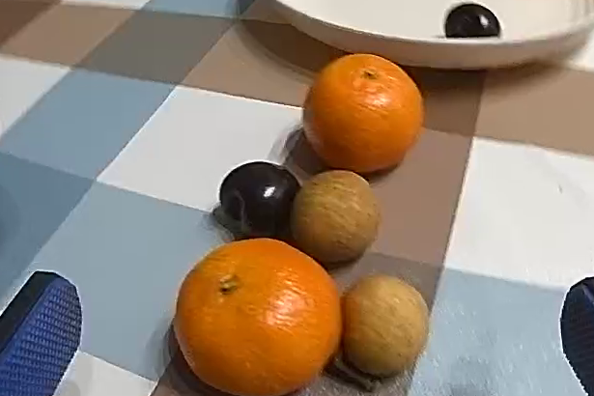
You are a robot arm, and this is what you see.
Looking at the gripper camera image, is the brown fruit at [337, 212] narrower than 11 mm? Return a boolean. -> false
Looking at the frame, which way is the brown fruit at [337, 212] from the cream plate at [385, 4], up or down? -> down
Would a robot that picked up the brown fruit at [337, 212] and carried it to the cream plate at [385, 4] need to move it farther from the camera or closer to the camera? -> farther
